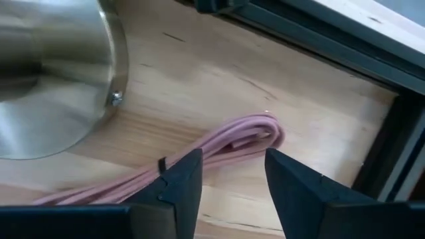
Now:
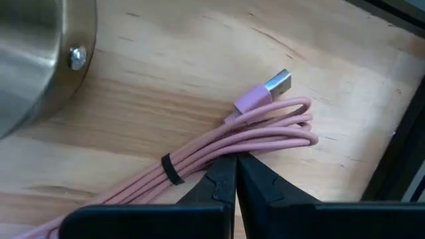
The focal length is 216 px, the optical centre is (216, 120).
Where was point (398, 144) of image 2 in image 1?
[366, 174]
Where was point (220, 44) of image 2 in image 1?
[212, 88]
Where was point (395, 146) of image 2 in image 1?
[364, 175]
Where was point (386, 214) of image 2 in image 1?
on the gripper
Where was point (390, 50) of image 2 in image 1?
[354, 96]
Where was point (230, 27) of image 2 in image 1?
[220, 76]
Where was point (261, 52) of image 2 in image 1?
[244, 94]
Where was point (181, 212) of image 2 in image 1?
on the gripper
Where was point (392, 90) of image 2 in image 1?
[358, 128]
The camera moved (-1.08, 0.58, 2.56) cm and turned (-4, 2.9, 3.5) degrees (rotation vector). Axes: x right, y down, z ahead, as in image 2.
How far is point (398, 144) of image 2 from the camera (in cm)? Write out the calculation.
In image 1: (366, 174)
Lens distortion: small
Corrected for the turn = (366, 174) rotated by (4, -2.9, -3.5) degrees = (351, 148)
Parallax in x = 351 - 398 = -47 px
Pixels from centre = 351 - 216 = 135 px
Depth = (focal length * move right - pixels from centre * move ahead) / parallax = (216 * (-1.08) - 135 * 2.56) / (-47) = (-233.28 - 345.6) / (-47) = -578.88 / (-47) = 12.3 cm
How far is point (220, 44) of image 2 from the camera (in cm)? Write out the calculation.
In image 1: (212, 88)
Lens distortion: small
Corrected for the turn = (212, 88) rotated by (4, -2.9, -3.5) degrees = (198, 73)
Parallax in y = 73 - 44 = 29 px
Pixels from centre = 73 - 120 = -47 px
Depth = (focal length * move down - pixels from centre * move ahead) / parallax = (216 * 0.58 - (-47) * 2.56) / 29 = (125.28 - (-120.32)) / 29 = 245.6 / 29 = 8.5 cm
